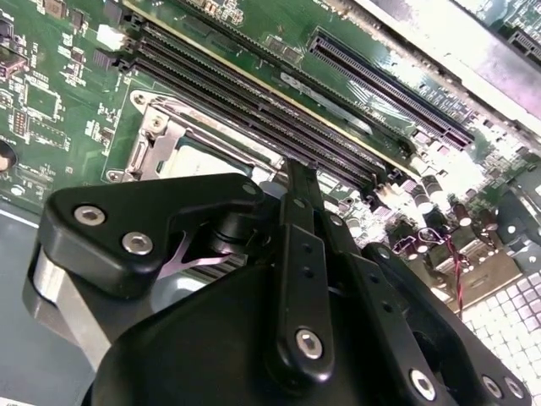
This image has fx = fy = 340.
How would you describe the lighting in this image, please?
Bright, with some overexposed glare on the right.
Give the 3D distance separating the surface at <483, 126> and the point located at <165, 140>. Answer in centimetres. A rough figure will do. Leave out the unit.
16
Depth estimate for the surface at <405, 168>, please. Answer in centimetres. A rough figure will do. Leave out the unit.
14
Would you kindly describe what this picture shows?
A black robotic hand with metal screws is positioned over a green computer circuit board that has long dark slots, a metal-framed socket and many small components.
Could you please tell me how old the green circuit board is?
I'm afraid I can't tell the circuit board's age from a photo.
